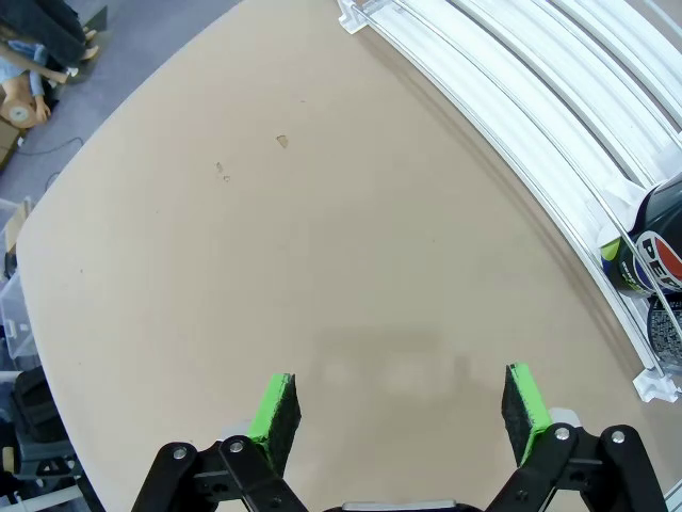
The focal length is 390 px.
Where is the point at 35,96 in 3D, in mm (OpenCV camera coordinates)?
(-1864, -1006, 1677)

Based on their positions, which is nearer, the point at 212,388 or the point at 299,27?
the point at 212,388

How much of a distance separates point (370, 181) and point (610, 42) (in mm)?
240

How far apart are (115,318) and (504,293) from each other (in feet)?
1.060

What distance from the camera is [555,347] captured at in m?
0.219

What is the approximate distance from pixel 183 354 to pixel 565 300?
11.16 inches

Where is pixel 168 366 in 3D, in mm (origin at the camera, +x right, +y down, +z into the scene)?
(-141, 87, 289)

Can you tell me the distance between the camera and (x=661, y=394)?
7.08 inches

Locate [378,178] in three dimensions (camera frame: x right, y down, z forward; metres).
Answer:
(0.027, -0.057, 0.264)

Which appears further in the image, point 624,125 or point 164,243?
point 164,243

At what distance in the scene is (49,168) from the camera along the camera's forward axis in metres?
1.687

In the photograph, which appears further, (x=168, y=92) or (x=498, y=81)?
(x=168, y=92)

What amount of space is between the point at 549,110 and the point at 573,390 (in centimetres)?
19.3

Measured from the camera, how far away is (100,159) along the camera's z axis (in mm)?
349

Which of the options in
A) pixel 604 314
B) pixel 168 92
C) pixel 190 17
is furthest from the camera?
pixel 190 17

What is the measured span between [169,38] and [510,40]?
186.9cm

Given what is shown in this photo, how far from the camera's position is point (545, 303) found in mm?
225

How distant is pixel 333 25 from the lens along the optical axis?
0.295 meters

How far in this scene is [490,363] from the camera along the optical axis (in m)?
0.229

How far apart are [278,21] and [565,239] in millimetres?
307

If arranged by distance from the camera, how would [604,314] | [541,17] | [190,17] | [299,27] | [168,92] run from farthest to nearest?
[190,17], [168,92], [299,27], [541,17], [604,314]

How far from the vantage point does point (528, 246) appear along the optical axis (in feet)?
0.761

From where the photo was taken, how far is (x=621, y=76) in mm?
219
